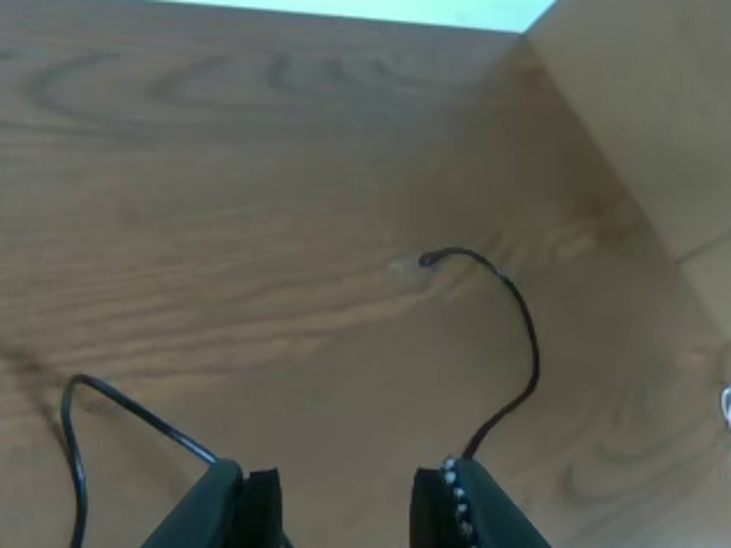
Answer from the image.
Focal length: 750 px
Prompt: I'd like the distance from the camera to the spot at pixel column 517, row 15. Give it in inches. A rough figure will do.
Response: That's 42 inches.

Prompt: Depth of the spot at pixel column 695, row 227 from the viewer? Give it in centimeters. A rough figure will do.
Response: Around 102 centimeters.

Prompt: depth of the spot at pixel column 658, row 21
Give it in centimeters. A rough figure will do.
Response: It's about 100 centimeters away.

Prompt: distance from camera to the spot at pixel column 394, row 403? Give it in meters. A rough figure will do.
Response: About 0.60 meters from the camera.

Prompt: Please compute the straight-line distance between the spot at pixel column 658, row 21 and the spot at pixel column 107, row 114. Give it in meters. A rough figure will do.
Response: Roughly 0.76 meters in a straight line.

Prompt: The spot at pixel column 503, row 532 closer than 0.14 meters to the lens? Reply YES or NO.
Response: YES

